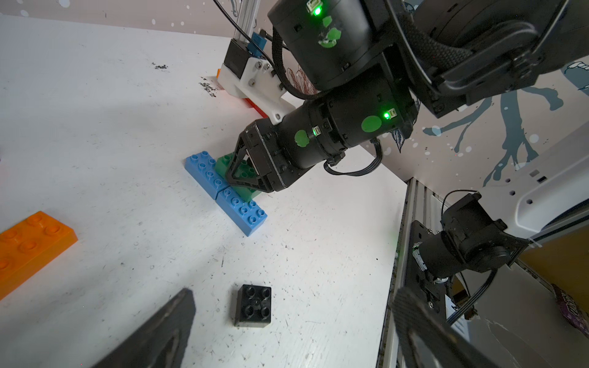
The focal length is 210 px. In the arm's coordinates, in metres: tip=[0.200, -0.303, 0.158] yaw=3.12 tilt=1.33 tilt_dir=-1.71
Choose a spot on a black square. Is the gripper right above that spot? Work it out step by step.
Black square: at (254, 297)
Going straight down, the gripper lands at: (223, 357)
Offset right in the image ≈ 0.017 m
Offset up in the image ≈ 0.044 m
Image right, in the arm's axes = (cos(yaw), sin(yaw)) = (cos(3.12), sin(3.12)) = (-1.000, 0.022)
Image up, in the arm's axes = (-sin(yaw), cos(yaw)) = (-0.022, -1.000)
Move = offset right × image right + offset up × image up = 0.017 × (-1.000, 0.022) + 0.044 × (-0.022, -1.000) = (-0.018, -0.044) m
Target = tip + move = (0.200, -0.303) + (-0.018, -0.044) = (0.182, -0.347) m
Distance to move = √((-0.018)² + (-0.044)²) = 0.048 m
Lined up (within 0.02 m)? 0.048 ≥ 0.02, so no
